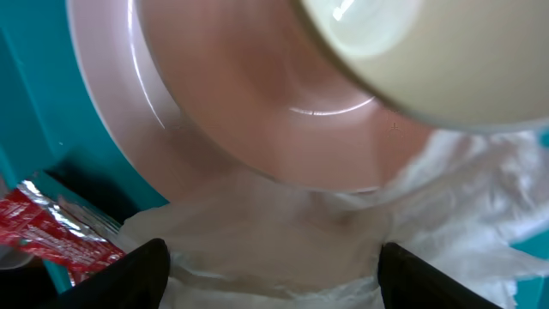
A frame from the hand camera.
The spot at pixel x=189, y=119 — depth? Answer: approximately 5 in
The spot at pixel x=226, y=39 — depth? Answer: approximately 5 in
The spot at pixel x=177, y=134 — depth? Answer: approximately 5 in
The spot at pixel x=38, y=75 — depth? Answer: approximately 5 in
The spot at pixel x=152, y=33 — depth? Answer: approximately 5 in
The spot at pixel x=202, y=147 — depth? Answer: approximately 5 in
